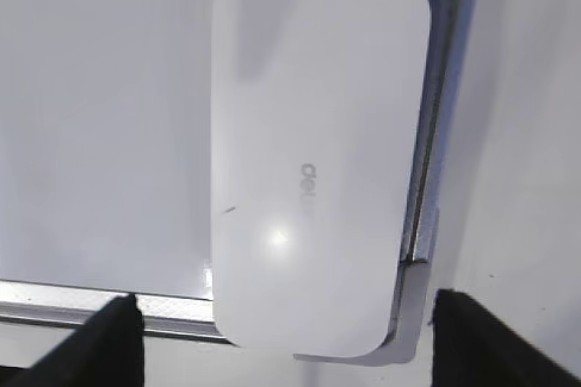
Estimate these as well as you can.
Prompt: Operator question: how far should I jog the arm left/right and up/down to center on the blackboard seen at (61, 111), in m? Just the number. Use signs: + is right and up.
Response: -0.080, 0.016

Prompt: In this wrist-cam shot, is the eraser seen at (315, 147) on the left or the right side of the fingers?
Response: right

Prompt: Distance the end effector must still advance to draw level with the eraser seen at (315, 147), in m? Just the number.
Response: 0.072

